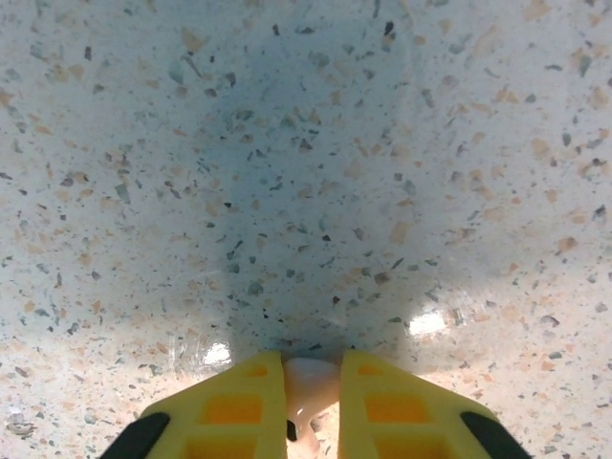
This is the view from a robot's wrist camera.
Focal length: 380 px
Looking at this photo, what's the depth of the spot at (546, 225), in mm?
It's 79 millimetres away.
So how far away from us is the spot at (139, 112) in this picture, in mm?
I'd say 74 millimetres.
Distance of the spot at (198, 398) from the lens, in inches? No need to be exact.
Roughly 3 inches from the viewpoint.
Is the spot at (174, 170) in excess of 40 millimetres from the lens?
Yep
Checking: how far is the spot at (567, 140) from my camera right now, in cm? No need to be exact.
The camera is 7 centimetres from the spot at (567, 140).
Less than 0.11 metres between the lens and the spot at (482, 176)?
Yep
